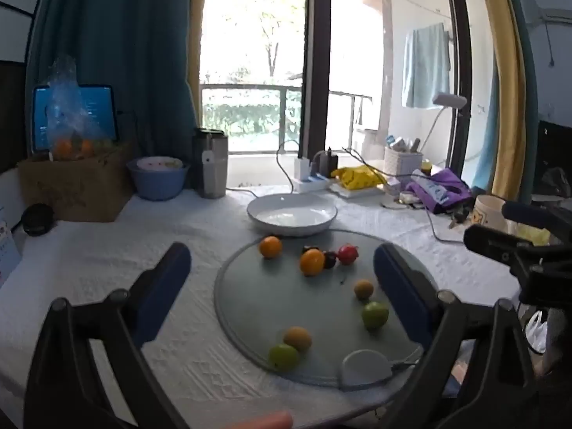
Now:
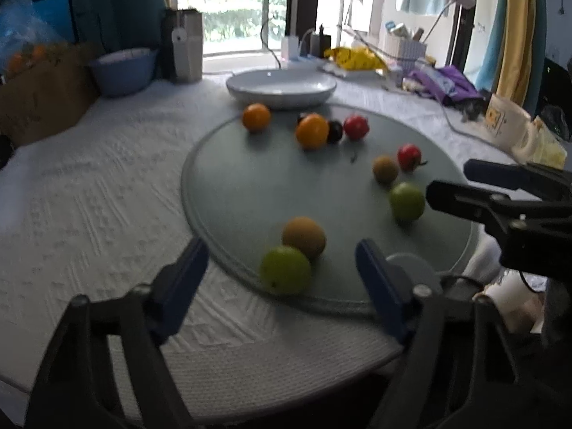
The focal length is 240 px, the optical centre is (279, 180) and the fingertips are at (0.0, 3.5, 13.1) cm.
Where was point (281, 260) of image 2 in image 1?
[281, 351]
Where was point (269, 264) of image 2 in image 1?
[274, 353]
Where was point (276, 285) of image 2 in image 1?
[277, 365]
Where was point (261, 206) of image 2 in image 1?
[271, 317]
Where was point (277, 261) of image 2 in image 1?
[279, 352]
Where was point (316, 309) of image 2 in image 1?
[302, 381]
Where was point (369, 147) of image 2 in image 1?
[357, 269]
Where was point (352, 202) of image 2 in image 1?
[335, 315]
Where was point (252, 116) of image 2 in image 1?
[267, 247]
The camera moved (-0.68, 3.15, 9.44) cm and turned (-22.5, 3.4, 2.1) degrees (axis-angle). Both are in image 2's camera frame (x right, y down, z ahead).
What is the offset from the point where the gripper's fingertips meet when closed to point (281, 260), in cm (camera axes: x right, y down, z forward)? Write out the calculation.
In image 1: (281, 351)
Lens distortion: too large to triangulate
Depth: about 12.4 cm
Right of the camera: about 0.1 cm
Down from the camera: about 4.3 cm
From the fingertips = (right, down, depth) - fingertips = (0.1, 4.3, 12.4) - (0.0, 3.5, 13.1) = (0.1, 0.8, -0.7) cm
Is that point where the fingertips would close? yes
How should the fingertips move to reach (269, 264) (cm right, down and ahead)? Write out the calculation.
In image 1: (274, 353)
Lens distortion: too large to triangulate
Depth: about 12.4 cm
Right of the camera: about -0.5 cm
Down from the camera: about 4.5 cm
From the fingertips = (right, down, depth) - fingertips = (-0.5, 4.5, 12.4) - (0.0, 3.5, 13.1) = (-0.5, 1.0, -0.7) cm
Is that point where the fingertips would close? yes
